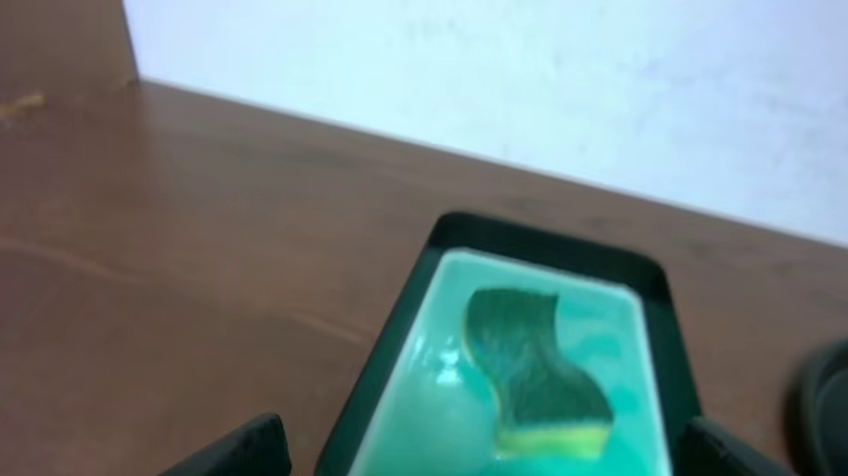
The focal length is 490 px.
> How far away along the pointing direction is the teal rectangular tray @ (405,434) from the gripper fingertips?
Around 5.1 inches.
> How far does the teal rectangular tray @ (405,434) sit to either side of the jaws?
1.7 inches to the left.
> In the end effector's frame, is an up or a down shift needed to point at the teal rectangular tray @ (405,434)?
Down.
